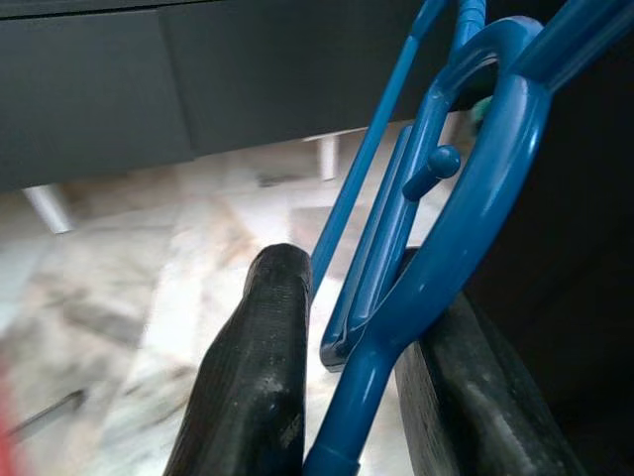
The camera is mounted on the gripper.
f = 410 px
### What distance is the spot at pixel 16,331 from the camera at?
0.826 m

### From the camera, how far is the spot at pixel 101,296?
0.880 m

### Tell me the distance from the camera to the spot at pixel 472,47.
0.091 m

### Is the spot at pixel 409,336 nearer the camera than the spot at pixel 143,283 is?
yes

